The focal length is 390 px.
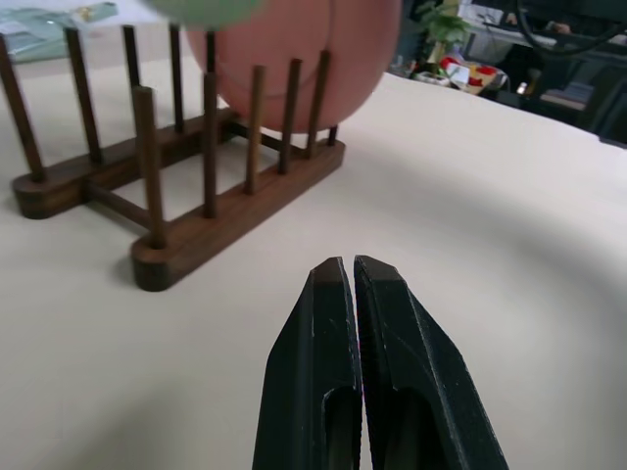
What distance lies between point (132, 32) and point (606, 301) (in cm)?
33.9

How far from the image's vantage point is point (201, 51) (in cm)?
30.4

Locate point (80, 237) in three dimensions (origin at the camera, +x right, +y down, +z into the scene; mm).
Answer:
(-131, 1, 215)

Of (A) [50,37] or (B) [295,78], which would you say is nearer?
(B) [295,78]

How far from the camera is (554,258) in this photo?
0.271 meters

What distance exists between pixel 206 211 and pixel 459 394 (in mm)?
180

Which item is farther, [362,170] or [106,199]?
[362,170]

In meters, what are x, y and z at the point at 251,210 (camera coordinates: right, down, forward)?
(-0.038, -0.016, 0.239)

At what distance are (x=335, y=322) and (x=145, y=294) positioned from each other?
0.150m

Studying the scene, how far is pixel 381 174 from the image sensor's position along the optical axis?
1.107 feet

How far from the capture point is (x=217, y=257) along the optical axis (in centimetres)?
22.1

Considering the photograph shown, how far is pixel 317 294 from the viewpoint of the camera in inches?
3.04

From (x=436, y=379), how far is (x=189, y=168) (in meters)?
0.270

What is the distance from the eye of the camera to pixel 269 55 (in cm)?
28.1

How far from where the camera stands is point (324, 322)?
0.229 feet

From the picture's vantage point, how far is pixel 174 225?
0.208 meters

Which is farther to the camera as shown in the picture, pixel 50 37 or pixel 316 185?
pixel 50 37

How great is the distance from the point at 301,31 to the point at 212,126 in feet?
0.396

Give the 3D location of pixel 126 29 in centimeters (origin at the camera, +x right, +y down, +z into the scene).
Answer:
(-11.2, -12.4, 22.9)

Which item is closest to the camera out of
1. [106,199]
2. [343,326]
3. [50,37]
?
[343,326]

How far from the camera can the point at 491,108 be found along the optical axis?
590 millimetres

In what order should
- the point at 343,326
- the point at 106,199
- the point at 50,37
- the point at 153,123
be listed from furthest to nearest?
the point at 50,37
the point at 106,199
the point at 153,123
the point at 343,326

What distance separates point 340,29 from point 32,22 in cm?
44.5
